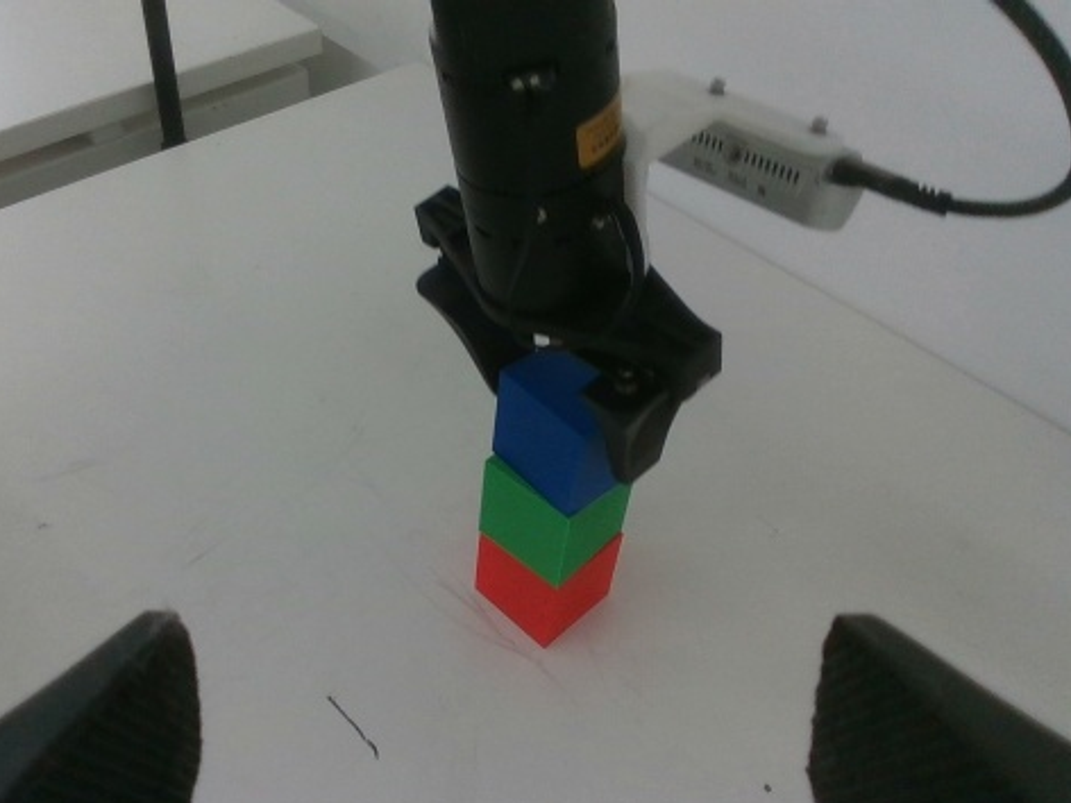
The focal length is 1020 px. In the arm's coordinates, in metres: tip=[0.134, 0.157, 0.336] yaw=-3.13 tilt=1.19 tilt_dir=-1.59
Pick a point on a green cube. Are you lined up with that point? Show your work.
Green cube: at (552, 541)
Spot straight below the gripper: below the image
Error right in the image ≈ 0.053 m
Error up in the image ≈ 0.233 m
Image right, in the arm's axes = (cos(yaw), sin(yaw)) = (cos(-3.13), sin(-3.13)) = (-1.000, -0.012)
Image up, in the arm's axes = (-sin(yaw), cos(yaw)) = (0.012, -1.000)
Move = error right × image right + error up × image up = 0.053 × (-1.000, -0.012) + 0.233 × (0.012, -1.000) = (-0.050, -0.234) m
New position = tip + move = (0.134, 0.157) + (-0.050, -0.234) = (0.084, -0.077) m
Length of the move = √((-0.050)² + (-0.234)²) = 0.239 m
Lined up (within 0.02 m)? 0.239 ≥ 0.02, so no
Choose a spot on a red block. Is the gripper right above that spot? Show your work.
Red block: at (541, 609)
Spot straight below the gripper: below the image
Error right in the image ≈ 0.054 m
Error up in the image ≈ 0.236 m
Image right, in the arm's axes = (cos(yaw), sin(yaw)) = (cos(-3.13), sin(-3.13)) = (-1.000, -0.012)
Image up, in the arm's axes = (-sin(yaw), cos(yaw)) = (0.012, -1.000)
Move = error right × image right + error up × image up = 0.054 × (-1.000, -0.012) + 0.236 × (0.012, -1.000) = (-0.051, -0.237) m
New position = tip + move = (0.134, 0.157) + (-0.051, -0.237) = (0.083, -0.080) m
Length of the move = √((-0.051)² + (-0.237)²) = 0.242 m
Lined up (within 0.02 m)? 0.242 ≥ 0.02, so no
